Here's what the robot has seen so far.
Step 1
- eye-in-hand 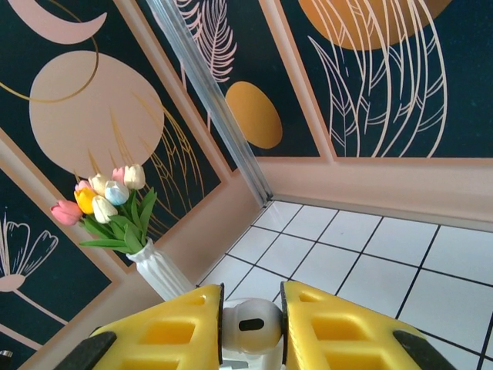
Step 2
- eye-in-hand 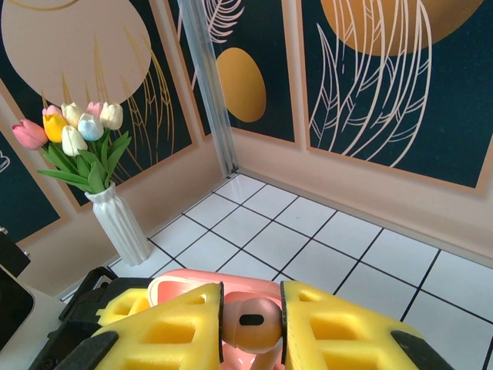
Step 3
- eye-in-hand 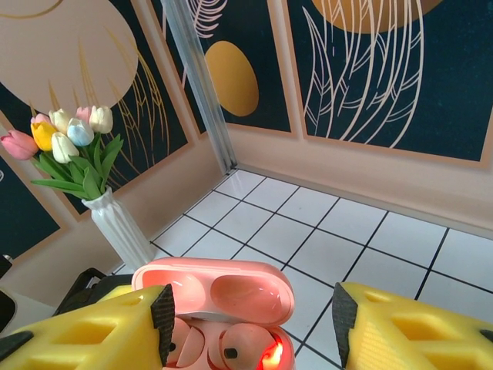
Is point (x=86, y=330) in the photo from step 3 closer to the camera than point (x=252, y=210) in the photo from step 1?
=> yes
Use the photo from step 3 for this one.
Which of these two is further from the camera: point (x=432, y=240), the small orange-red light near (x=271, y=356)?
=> point (x=432, y=240)
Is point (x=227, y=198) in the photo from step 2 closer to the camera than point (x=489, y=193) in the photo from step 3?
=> no
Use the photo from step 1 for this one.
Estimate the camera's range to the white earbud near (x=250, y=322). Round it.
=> 3 in
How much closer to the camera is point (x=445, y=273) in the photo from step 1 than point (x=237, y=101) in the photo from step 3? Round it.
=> 11 in
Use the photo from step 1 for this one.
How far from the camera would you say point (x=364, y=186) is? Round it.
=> 25 in
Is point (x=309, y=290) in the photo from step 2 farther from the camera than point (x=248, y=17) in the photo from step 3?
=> no
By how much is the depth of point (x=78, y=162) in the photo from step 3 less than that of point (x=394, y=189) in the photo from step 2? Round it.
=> 5 in
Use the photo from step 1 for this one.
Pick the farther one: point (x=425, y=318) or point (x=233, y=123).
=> point (x=233, y=123)
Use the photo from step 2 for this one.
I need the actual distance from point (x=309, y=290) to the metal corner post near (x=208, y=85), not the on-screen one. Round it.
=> 29 in
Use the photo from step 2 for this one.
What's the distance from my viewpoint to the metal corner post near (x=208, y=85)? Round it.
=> 30 in
